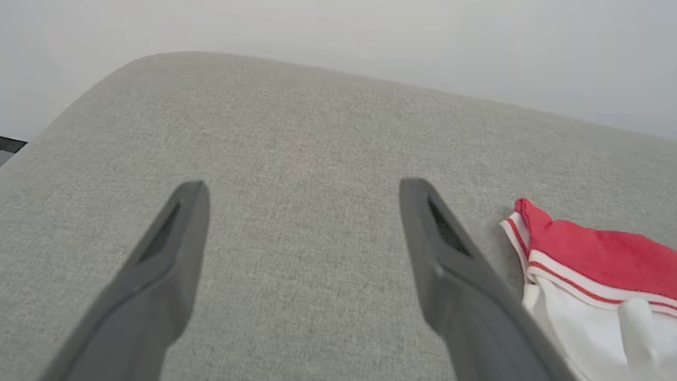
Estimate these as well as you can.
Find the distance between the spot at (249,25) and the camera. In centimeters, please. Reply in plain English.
The distance from the camera to the spot at (249,25) is 57.1 centimeters.
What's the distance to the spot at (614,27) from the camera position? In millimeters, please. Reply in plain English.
The estimated depth of the spot at (614,27) from the camera is 526 millimeters.
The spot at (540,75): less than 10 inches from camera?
no
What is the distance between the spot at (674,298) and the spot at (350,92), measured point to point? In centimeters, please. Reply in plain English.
The spot at (674,298) and the spot at (350,92) are 24.4 centimeters apart.
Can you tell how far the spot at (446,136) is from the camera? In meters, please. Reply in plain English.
The depth of the spot at (446,136) is 0.349 meters.
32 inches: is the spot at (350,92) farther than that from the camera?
no
